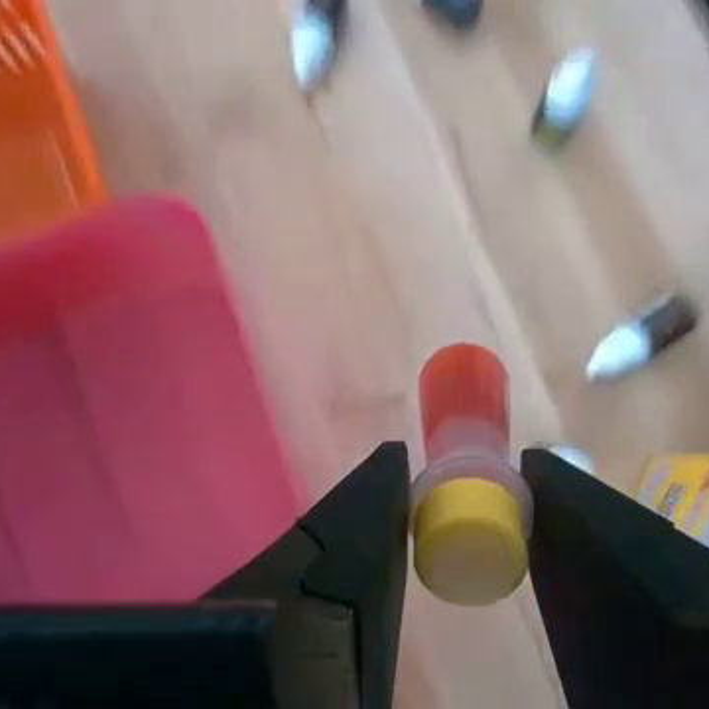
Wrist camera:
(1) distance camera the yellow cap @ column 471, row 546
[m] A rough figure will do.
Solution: 0.08 meters
